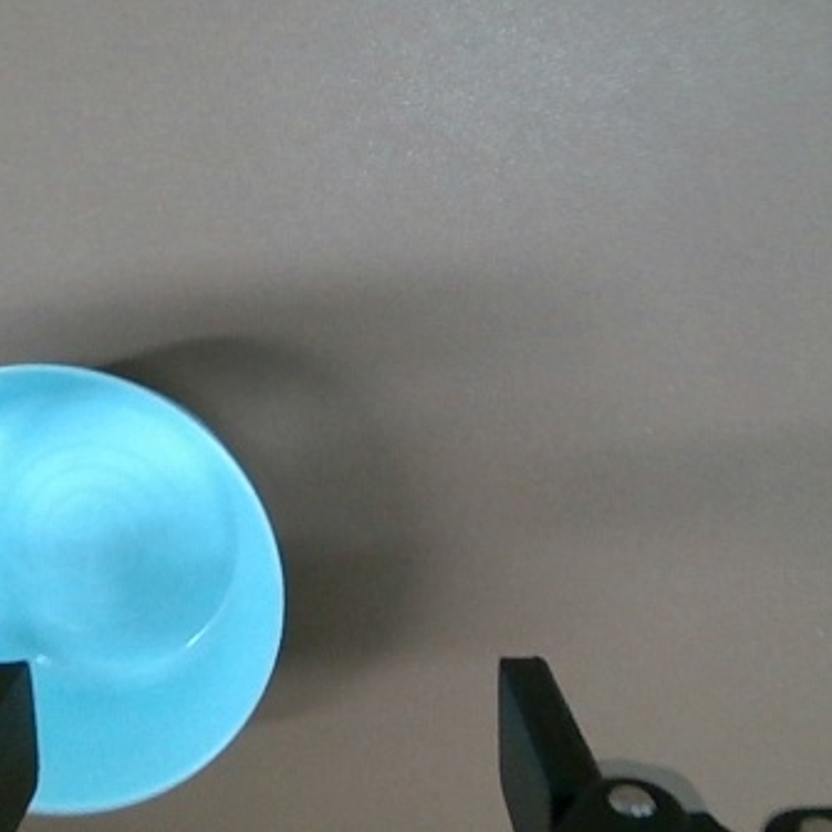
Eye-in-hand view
Query: gripper pushed 3 inches where it points... still short of the blue bowl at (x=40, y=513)?
(A) No
(B) Yes
Result: (B) Yes
Query: You're trying to reach the blue bowl. Move left or right?
(A) right
(B) left
Result: (B) left
